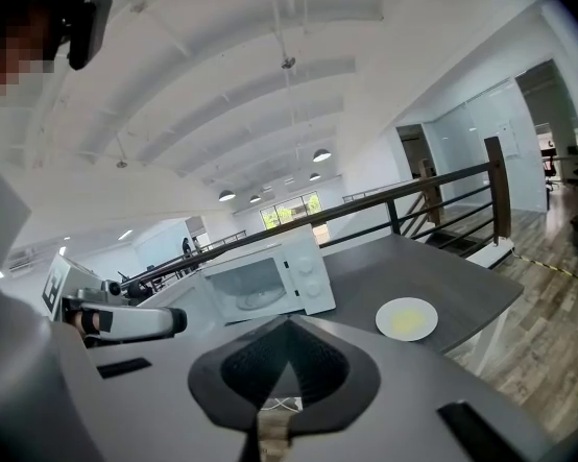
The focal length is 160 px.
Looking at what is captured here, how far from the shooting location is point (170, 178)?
14.272 feet

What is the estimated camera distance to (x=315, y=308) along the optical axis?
1.522ft

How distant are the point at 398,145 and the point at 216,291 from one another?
463.2 cm

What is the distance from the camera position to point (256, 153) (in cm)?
543.0

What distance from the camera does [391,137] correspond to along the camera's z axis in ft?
10.507

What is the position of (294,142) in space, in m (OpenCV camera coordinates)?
(0.205, -3.267, 5.436)

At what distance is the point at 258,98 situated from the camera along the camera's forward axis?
3023 millimetres

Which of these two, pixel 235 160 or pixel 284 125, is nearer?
pixel 284 125

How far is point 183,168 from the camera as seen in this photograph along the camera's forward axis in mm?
4523

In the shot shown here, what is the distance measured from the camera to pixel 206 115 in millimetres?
3006

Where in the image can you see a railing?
(449, 198)

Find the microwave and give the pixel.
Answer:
(260, 281)

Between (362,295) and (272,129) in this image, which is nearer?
(362,295)

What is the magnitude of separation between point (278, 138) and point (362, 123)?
2.664m

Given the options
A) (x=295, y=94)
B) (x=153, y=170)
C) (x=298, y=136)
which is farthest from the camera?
(x=298, y=136)

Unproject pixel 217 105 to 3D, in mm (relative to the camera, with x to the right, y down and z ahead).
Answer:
(-1603, -2844, 2901)

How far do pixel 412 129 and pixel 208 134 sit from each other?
5.575 metres

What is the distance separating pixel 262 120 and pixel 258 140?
2.865 feet

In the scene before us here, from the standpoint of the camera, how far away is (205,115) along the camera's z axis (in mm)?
3001
